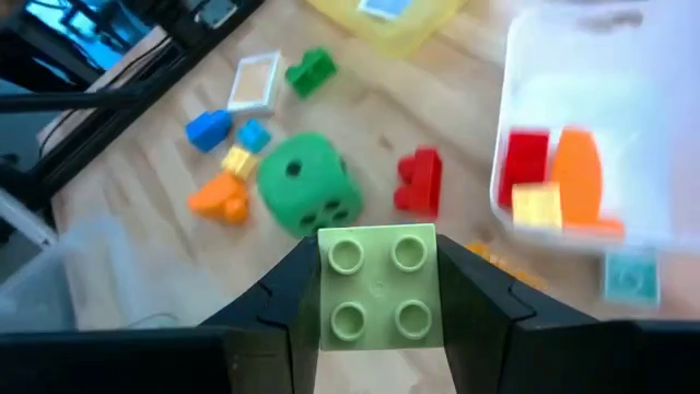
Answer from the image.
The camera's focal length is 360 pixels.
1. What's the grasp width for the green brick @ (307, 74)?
Something like 1.4 inches.
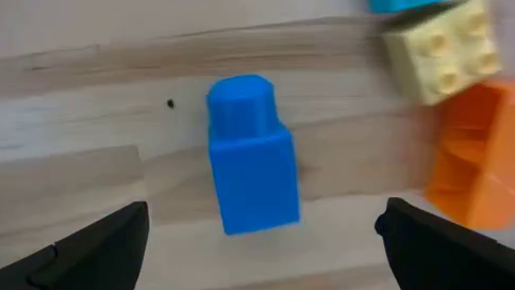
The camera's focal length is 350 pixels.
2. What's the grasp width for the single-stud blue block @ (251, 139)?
Something like 1.2 inches.
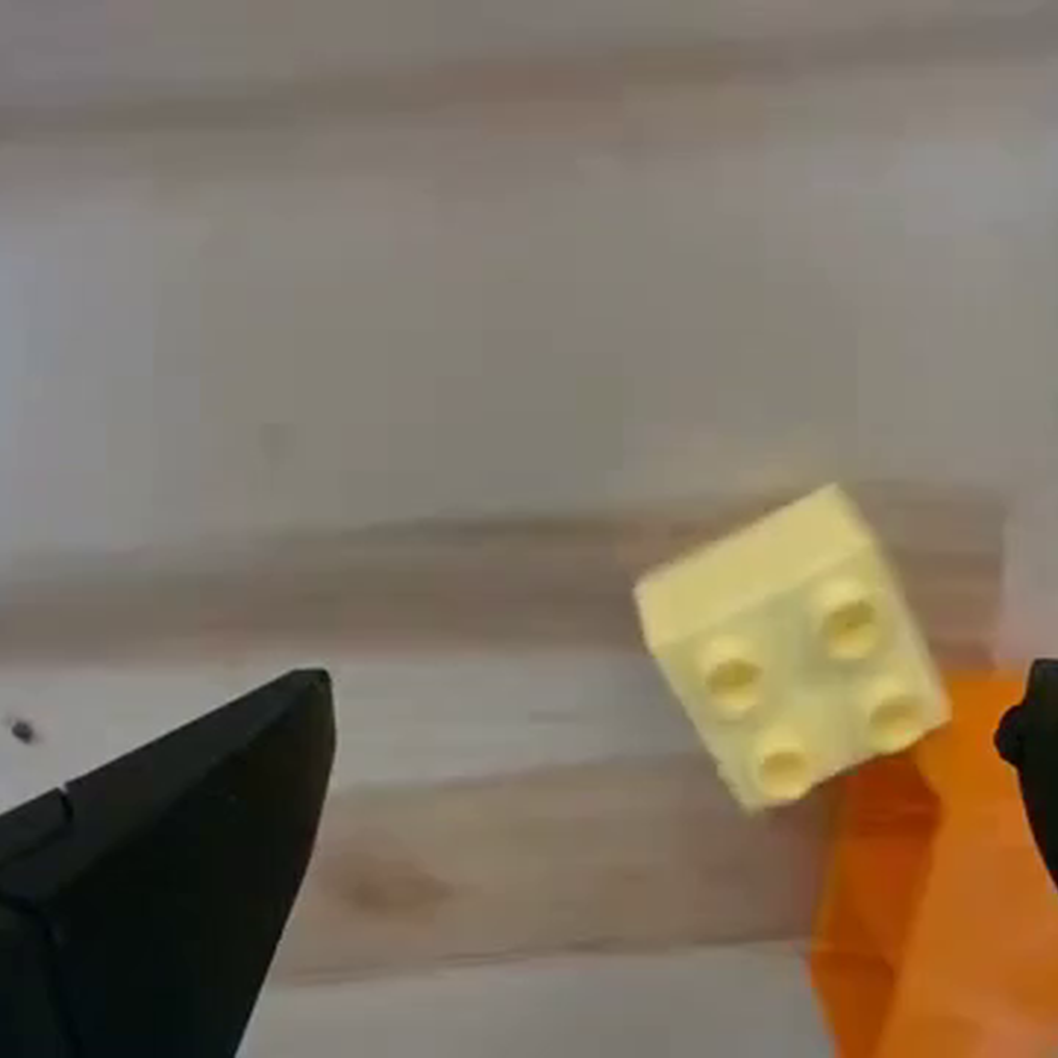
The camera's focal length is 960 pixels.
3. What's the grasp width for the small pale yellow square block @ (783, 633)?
Something like 1.2 inches.
